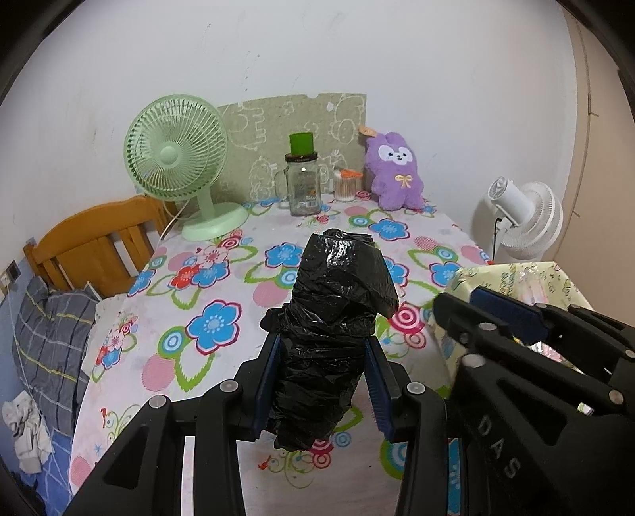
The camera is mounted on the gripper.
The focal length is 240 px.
If you stretched a string from the spot at pixel (521, 270) straight to the spot at pixel (234, 280), how long would it be in centimeters? Round it. Number only.
=> 41
Less than 20 cm between the lens and the spot at pixel (115, 214)? (Y/N)
=> N
So how much further back is the spot at pixel (234, 280) than the spot at pixel (149, 348), then in centimeters? Round it. Number only.
=> 10
How much distance separates the camera from the spot at pixel (339, 110) in centimeters? Round it. Number only.
=> 52
Range to the spot at pixel (337, 347) in centimeters? Round it. Number only.
=> 10
How far is the spot at pixel (337, 347) away from the spot at pixel (115, 214) in centimeters? Round it. Number only.
=> 80
So which is further, the spot at pixel (428, 317) or the spot at pixel (521, 270)?
=> spot at pixel (428, 317)
